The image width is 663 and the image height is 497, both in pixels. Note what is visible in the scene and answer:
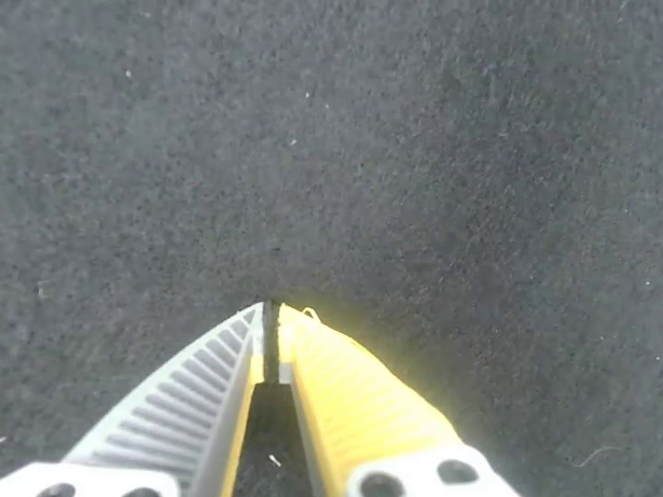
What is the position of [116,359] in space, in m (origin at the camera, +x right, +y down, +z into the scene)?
(-0.054, 0.028, 0.122)

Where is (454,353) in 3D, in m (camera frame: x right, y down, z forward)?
(0.039, 0.034, 0.159)

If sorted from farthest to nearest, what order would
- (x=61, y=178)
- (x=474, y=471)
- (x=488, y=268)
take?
(x=488, y=268), (x=61, y=178), (x=474, y=471)

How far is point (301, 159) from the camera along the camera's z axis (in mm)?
139

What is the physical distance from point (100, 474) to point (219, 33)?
105 mm

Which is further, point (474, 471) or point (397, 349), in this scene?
point (397, 349)

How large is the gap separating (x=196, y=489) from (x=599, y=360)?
15.2cm

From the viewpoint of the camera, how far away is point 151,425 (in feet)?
0.276

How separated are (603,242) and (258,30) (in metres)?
0.132

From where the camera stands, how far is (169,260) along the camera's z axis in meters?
0.126

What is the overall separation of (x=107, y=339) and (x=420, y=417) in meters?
0.079

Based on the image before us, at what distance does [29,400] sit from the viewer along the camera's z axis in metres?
0.115

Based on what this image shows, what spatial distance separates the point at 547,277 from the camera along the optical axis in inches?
6.54

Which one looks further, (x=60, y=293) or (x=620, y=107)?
(x=620, y=107)

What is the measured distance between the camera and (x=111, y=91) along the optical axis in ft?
0.386

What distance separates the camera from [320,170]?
0.464 ft

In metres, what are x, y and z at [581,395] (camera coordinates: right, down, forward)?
(0.087, 0.051, 0.174)

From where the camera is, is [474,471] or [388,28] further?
[388,28]

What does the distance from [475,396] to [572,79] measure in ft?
0.357

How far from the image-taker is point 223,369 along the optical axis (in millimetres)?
101

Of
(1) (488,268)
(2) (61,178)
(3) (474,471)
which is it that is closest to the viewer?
(3) (474,471)

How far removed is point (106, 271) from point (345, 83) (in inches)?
3.24

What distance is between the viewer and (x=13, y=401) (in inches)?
4.48
